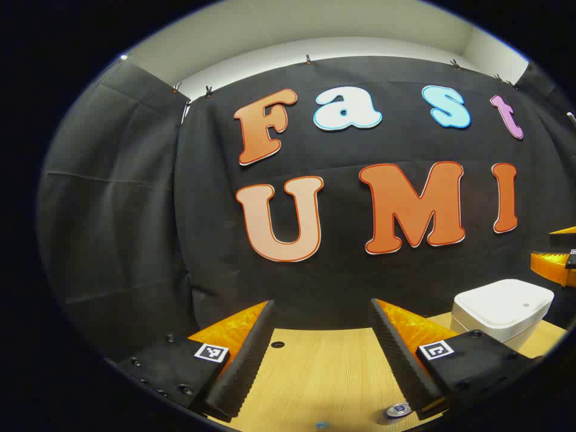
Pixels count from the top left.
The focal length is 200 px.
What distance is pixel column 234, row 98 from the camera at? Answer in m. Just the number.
0.639

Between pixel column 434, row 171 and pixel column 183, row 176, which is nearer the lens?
pixel column 434, row 171

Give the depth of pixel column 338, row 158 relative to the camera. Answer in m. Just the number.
0.513

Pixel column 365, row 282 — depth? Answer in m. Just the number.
0.501

